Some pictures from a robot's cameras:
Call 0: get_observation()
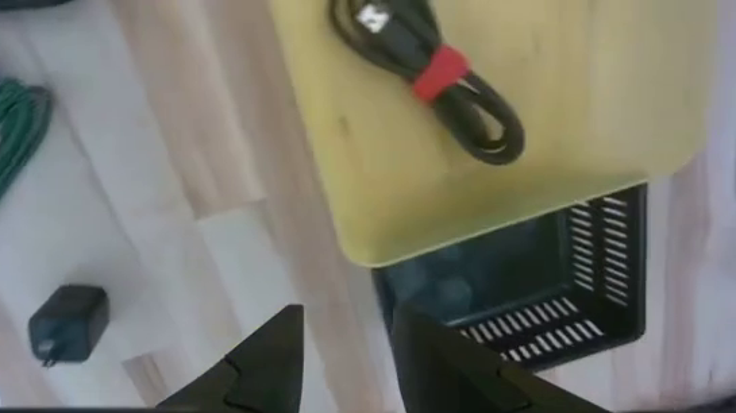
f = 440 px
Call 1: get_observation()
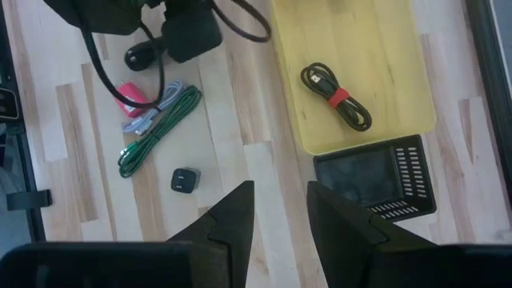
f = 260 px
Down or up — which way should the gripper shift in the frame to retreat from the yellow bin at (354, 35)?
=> Down
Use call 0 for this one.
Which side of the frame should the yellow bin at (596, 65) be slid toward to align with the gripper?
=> Left
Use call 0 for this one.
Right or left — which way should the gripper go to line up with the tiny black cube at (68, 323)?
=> Left
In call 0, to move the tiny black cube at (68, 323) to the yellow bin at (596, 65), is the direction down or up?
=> Up
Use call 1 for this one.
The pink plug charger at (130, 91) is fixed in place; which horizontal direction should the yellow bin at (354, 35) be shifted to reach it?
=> Left
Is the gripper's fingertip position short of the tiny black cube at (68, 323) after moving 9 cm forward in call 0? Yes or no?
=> Yes
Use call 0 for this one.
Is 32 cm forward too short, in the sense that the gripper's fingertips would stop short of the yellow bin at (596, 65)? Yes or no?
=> No
